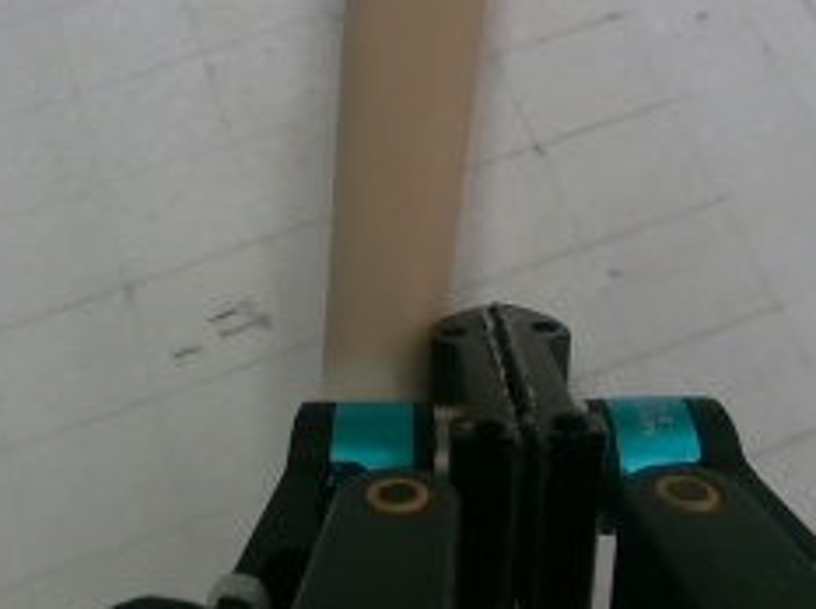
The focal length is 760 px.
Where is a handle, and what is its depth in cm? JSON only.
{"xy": [408, 120], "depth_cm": 12.1}
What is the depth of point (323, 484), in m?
0.075
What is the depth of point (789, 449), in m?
0.110
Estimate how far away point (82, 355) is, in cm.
11.8
